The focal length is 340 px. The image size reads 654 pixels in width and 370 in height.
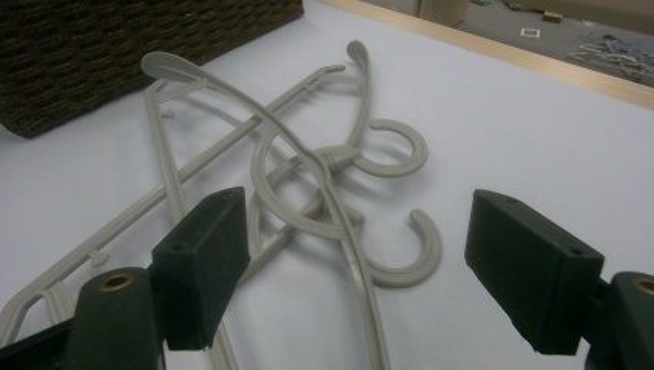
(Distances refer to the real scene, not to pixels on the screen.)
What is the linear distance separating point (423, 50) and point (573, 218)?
266 millimetres

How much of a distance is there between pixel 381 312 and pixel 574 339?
13.3cm

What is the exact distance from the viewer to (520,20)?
6.642 feet

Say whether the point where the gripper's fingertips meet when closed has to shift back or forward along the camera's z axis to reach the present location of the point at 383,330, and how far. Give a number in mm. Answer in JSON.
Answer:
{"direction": "forward", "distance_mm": 66}

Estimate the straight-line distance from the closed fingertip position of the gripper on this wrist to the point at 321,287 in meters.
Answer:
0.110

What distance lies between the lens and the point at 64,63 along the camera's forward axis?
11.90 inches

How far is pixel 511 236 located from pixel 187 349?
7.8 cm

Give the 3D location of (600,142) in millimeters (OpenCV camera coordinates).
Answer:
(240, -37, 291)

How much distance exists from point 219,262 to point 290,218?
14.2cm

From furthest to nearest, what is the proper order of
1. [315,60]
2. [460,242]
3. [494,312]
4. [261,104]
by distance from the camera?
[315,60] > [261,104] > [460,242] > [494,312]

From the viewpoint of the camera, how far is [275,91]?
35.6 centimetres

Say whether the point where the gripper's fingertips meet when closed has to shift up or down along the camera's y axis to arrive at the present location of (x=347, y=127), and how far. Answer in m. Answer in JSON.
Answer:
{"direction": "up", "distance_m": 0.061}

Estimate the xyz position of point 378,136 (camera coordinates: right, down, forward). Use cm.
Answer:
(4.7, -4.4, 30.3)

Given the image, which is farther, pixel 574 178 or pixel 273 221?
pixel 574 178

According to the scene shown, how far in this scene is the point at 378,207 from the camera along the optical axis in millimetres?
248

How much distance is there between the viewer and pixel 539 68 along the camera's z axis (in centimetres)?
41.7

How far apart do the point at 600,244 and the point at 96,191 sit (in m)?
0.369

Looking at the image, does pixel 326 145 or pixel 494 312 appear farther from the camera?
pixel 326 145

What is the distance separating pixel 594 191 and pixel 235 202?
0.281 meters

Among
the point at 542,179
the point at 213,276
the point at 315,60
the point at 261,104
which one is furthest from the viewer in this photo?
the point at 315,60

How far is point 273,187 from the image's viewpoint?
0.256 metres

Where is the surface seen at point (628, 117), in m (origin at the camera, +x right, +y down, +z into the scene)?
(0.284, -0.063, 0.313)

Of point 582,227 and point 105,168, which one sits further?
point 105,168

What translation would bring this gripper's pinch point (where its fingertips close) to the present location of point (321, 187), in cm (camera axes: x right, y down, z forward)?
(-1.2, -0.5, 13.6)

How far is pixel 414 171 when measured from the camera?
245mm

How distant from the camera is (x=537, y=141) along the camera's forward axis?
0.294m

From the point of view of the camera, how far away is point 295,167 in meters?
0.268
